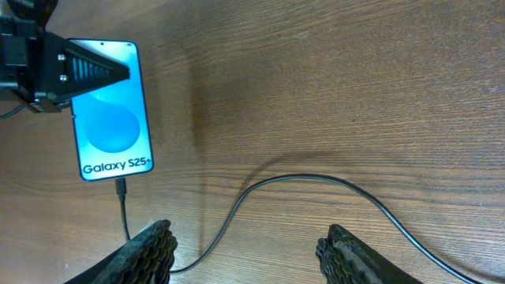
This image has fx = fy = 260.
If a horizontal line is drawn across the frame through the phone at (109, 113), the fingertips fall below it.
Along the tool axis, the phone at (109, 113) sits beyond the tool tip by 0.20 meters.
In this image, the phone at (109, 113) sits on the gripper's left.
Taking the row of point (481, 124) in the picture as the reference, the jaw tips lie below it.
